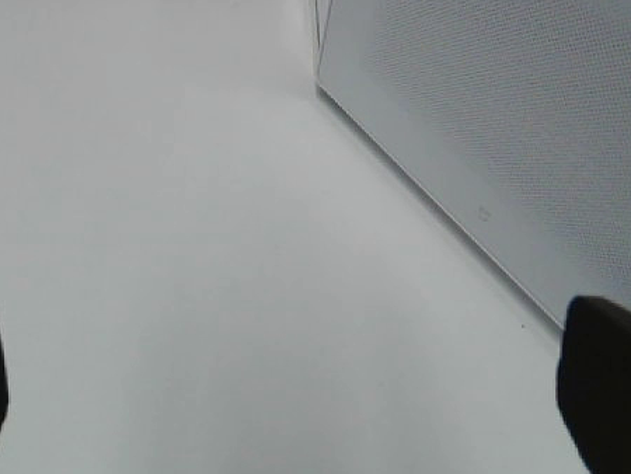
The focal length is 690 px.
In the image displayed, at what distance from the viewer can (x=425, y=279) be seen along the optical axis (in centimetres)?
44.3

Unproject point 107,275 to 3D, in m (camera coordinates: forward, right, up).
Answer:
(0.415, -0.125, -0.023)

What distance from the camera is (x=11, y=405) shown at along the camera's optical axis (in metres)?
0.359

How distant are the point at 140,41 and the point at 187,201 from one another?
18.0 centimetres

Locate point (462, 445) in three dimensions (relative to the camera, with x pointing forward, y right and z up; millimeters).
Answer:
(379, 76, -107)

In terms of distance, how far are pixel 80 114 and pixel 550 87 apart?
0.327 meters

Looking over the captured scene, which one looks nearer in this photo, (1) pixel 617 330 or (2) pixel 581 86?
(1) pixel 617 330

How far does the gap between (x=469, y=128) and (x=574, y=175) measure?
2.87 inches

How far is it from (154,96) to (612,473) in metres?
0.463

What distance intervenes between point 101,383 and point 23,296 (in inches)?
2.94

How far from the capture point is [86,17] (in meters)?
0.570

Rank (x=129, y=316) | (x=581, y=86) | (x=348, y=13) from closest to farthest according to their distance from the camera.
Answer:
(x=581, y=86), (x=129, y=316), (x=348, y=13)

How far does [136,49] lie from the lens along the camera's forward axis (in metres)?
0.551

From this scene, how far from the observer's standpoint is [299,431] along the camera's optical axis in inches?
14.62

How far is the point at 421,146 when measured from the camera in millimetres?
460

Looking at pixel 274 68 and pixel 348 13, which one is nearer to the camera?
pixel 348 13

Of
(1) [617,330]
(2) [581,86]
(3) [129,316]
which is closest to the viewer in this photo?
(1) [617,330]

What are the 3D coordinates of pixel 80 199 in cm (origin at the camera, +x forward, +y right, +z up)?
(44.8, -15.4, 2.4)

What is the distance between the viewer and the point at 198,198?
0.461 metres

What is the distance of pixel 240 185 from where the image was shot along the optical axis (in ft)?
1.552

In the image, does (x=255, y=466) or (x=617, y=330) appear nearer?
(x=617, y=330)

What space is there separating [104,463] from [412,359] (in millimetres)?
174

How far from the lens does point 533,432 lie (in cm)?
38.9
